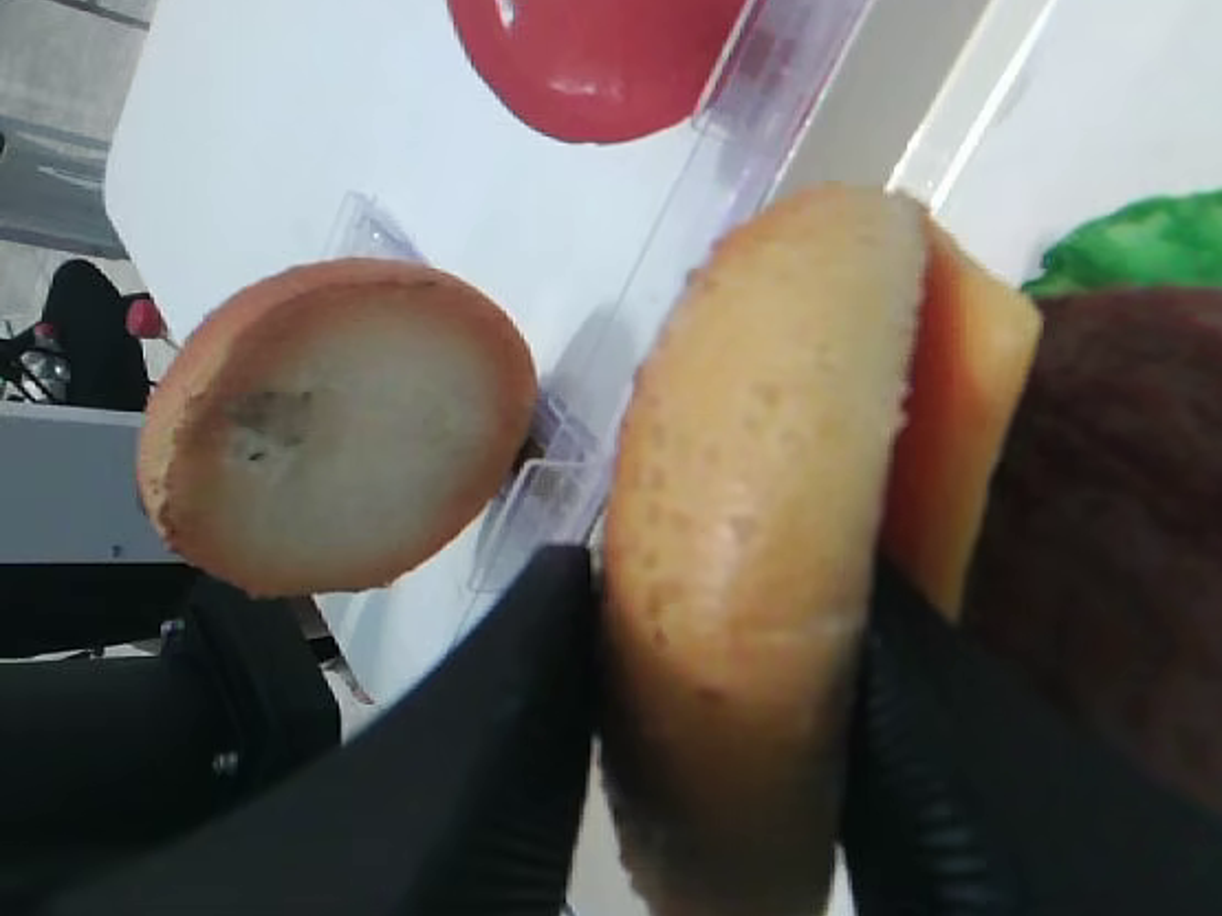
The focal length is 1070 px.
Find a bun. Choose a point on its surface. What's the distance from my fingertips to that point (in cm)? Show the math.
Where the fingertips would meet: pixel (706, 614), depth ≈ 12.2 cm
Bun: pixel (760, 562), depth ≈ 8.9 cm
Forward = object depth - fingertip depth = 8.9 - 12.2 = -3.3 cm
Right of the fingertips ≈ 0.5 cm
Down from the fingertips ≈ -1.1 cm
Straight-line distance = √(forward² + right² + down²) = √((-3.3)² + 0.5² + (-1.1)²) = 3.5 cm
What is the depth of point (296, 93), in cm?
44.2
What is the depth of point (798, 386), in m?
0.090
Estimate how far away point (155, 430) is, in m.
0.241
